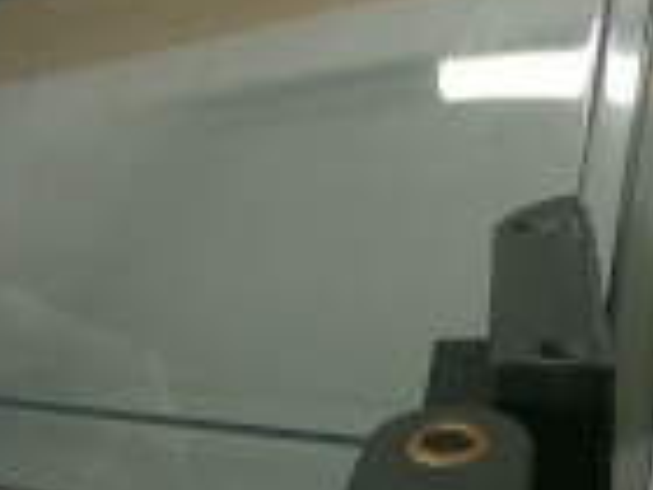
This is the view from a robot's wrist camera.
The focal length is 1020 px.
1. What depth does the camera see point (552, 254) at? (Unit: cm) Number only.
9.3
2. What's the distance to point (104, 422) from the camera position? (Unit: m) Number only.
0.182
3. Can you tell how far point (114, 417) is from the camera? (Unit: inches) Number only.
7.1
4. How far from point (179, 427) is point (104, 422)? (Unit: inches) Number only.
0.8
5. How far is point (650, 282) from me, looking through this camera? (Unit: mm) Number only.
98
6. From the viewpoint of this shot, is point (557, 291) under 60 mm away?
no
